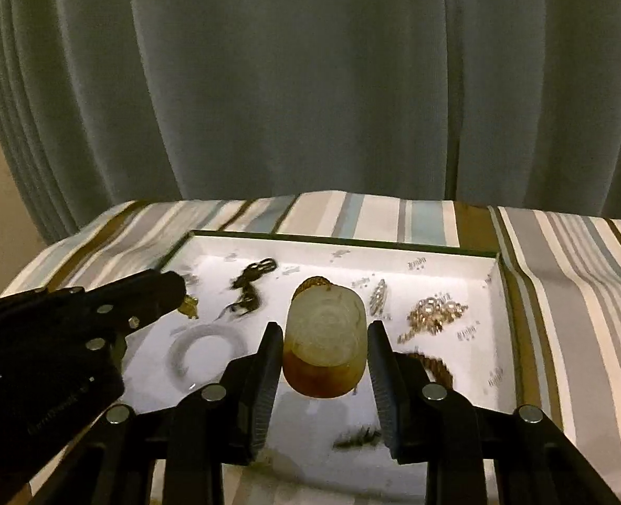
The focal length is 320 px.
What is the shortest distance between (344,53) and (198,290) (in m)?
0.47

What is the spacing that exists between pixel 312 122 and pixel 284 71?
0.386 feet

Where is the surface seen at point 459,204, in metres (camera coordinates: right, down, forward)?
(0.201, -0.065, 0.404)

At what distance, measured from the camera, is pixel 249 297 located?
0.31 meters

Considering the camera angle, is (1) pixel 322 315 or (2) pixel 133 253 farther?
(2) pixel 133 253

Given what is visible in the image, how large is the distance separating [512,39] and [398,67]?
0.23 m

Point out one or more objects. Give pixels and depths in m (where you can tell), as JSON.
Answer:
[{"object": "pale carved stone pendant", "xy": [326, 333], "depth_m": 0.119}, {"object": "shallow white tray", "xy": [502, 312], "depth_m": 0.225}, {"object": "brown beaded bracelet", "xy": [436, 367]}, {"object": "white bangle", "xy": [206, 349]}]

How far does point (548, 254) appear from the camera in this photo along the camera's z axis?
12.04 inches

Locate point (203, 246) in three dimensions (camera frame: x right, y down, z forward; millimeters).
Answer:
(-125, -6, 365)

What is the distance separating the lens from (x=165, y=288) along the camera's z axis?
0.14 m

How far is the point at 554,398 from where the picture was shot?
17.0cm

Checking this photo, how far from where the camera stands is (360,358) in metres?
0.12

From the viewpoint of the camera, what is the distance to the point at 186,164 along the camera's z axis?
29.51 inches

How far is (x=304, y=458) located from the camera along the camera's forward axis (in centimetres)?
18.1

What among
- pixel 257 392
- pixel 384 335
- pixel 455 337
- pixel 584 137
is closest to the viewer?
pixel 257 392

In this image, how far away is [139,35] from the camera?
0.54m

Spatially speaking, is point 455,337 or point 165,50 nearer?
point 455,337

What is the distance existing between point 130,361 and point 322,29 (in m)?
0.57
